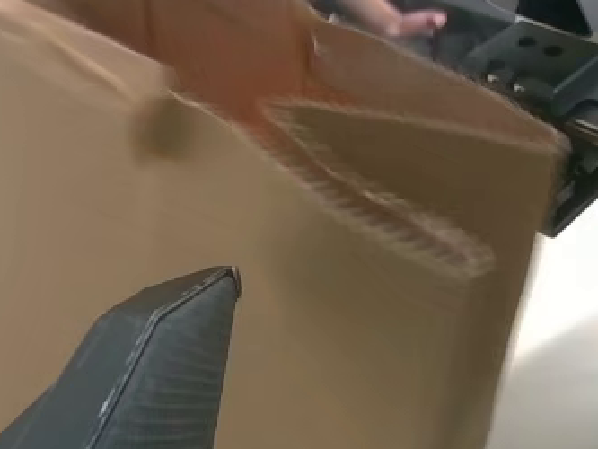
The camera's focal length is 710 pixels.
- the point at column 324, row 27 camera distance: 16.1 cm.
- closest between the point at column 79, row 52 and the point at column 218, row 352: The point at column 218, row 352.
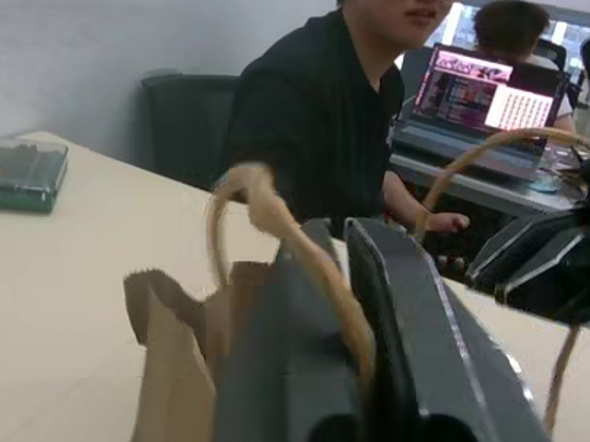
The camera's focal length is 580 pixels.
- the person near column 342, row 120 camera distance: 91.0 cm.
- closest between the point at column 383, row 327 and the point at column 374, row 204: The point at column 383, row 327.
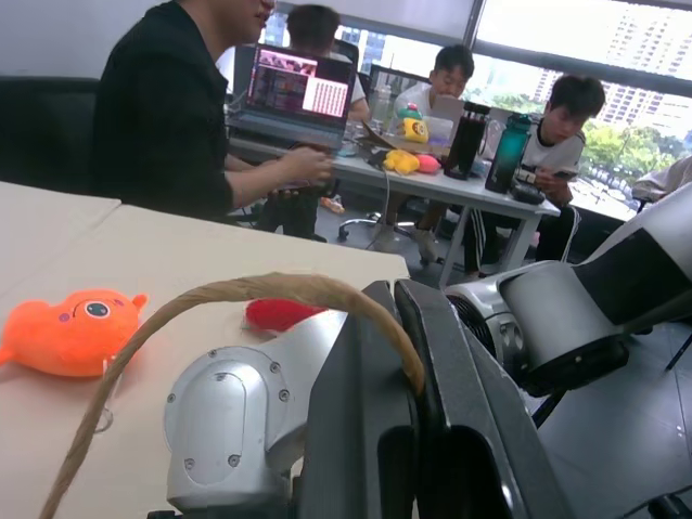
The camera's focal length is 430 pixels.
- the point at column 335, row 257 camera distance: 68.1 cm.
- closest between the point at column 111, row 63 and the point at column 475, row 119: The point at column 111, row 63.
